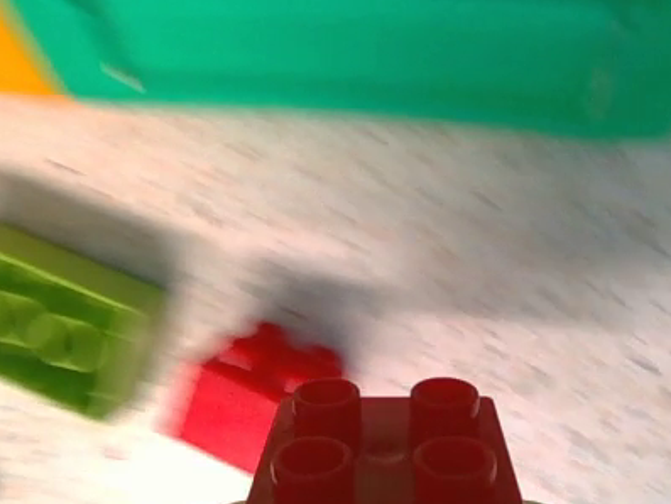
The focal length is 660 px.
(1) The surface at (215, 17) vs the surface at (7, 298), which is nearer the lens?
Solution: The surface at (215, 17).
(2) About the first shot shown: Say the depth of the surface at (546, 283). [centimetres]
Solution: 15.2 cm.
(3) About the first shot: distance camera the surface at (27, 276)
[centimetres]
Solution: 16.8 cm.
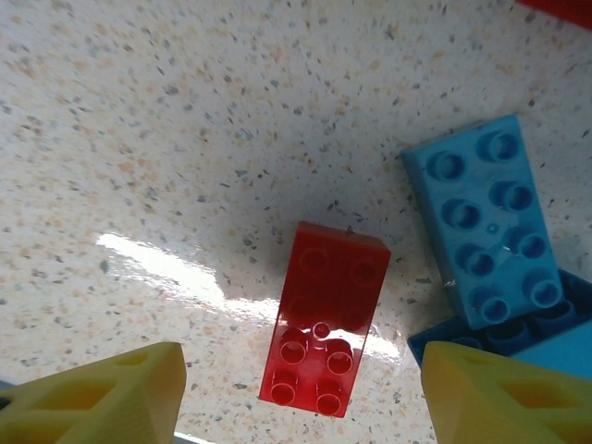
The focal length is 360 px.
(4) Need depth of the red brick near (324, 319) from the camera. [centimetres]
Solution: 12.1 cm.
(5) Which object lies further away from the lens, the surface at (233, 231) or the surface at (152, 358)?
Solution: The surface at (233, 231).
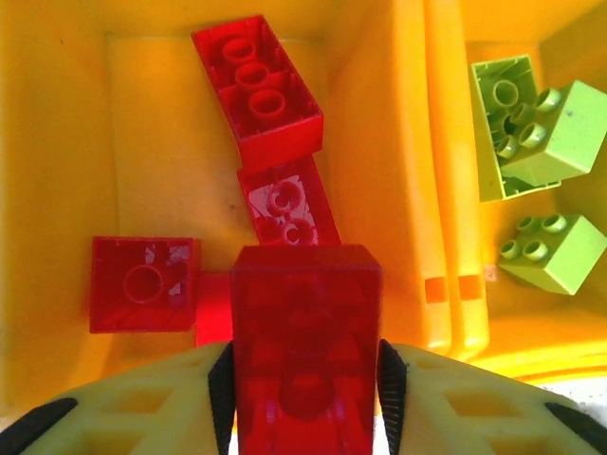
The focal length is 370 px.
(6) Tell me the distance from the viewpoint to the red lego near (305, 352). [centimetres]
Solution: 8.0 cm.
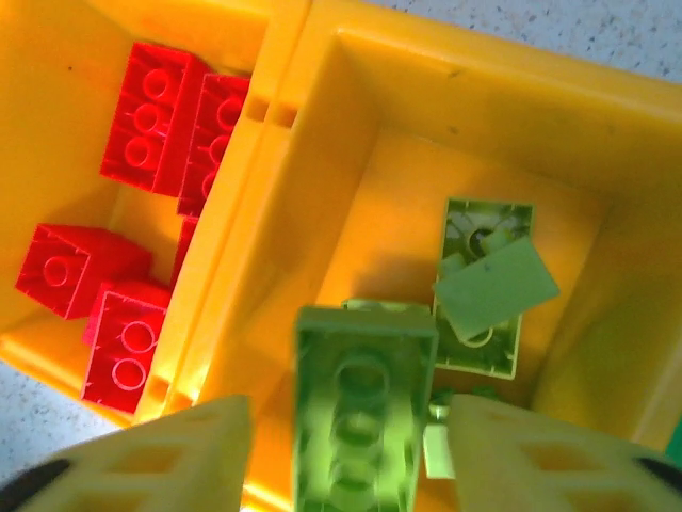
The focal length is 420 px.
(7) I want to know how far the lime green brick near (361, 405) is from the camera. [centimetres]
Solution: 9.5 cm.
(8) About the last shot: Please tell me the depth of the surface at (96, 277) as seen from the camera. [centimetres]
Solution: 18.0 cm.
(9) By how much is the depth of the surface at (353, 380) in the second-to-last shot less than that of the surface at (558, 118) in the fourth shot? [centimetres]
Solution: 2.8 cm.
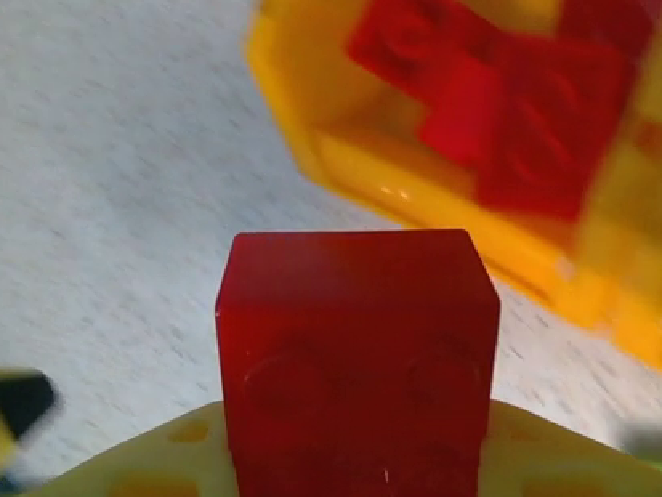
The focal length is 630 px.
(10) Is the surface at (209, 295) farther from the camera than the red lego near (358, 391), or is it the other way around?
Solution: The surface at (209, 295).
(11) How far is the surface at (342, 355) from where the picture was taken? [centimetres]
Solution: 7.2 cm.
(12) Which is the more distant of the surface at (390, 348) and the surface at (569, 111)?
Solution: The surface at (569, 111).
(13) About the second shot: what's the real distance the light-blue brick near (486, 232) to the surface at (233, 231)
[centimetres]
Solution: 8.7 cm.
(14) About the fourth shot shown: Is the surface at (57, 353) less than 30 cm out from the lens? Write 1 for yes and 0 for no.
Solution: 1
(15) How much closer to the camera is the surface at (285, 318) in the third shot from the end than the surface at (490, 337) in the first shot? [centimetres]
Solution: 7.9 cm.
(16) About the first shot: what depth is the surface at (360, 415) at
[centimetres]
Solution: 9.4 cm.
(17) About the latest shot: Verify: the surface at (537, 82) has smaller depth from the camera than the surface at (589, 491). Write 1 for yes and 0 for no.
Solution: 0
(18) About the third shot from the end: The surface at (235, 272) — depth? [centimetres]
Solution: 7.6 cm.
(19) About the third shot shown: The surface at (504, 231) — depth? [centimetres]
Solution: 18.9 cm.
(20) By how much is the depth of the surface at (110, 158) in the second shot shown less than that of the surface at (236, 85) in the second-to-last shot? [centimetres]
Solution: 4.7 cm.
